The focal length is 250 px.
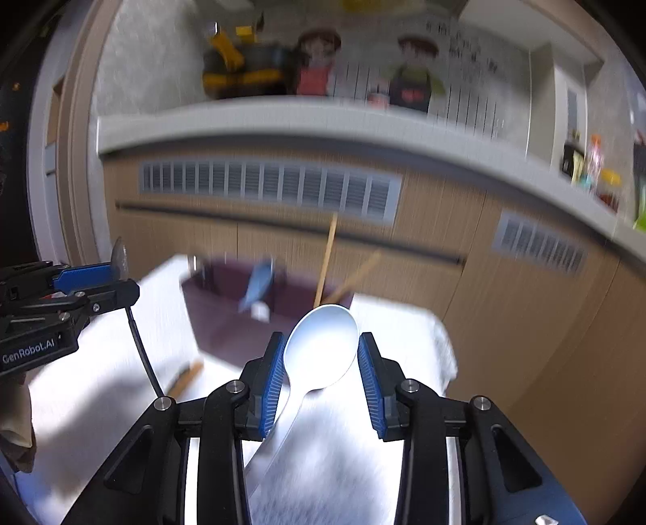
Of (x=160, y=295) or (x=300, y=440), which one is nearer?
(x=300, y=440)

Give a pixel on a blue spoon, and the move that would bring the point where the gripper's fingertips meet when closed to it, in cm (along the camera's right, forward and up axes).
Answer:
(256, 289), offset (-7.7, 15.5, 1.9)

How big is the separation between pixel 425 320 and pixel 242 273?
324 millimetres

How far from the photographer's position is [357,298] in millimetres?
462

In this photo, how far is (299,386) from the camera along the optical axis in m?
0.11

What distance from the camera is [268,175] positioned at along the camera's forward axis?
40.7 centimetres

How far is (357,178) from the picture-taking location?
38.1 cm

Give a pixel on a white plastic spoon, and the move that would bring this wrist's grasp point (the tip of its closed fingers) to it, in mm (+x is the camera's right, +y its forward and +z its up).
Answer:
(321, 349), offset (-1, -8, -2)

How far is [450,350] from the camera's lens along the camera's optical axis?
432 mm

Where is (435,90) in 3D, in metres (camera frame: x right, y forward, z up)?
(0.428, 0.673, 0.691)

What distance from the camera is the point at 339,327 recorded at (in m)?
0.13

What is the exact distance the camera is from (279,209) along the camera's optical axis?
430 mm

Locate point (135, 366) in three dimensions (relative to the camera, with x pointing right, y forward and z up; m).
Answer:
(-0.243, 0.241, -0.122)

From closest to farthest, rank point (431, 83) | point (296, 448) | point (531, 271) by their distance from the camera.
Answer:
point (296, 448), point (531, 271), point (431, 83)

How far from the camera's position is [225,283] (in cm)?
31.3

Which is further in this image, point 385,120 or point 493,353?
point 493,353

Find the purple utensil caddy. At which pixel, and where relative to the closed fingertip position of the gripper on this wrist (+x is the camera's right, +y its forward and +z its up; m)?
[226,315], offset (-0.097, 0.107, -0.006)

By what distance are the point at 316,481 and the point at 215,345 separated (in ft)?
0.62

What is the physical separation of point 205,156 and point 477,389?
85.6 cm

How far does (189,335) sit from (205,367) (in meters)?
0.07
